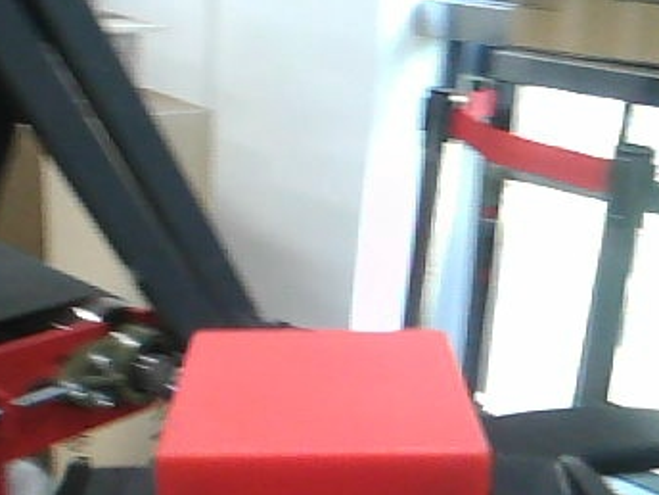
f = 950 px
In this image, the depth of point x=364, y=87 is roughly 1.77 m.
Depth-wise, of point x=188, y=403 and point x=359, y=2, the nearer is point x=188, y=403.
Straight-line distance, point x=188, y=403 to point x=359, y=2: 1.71 m.
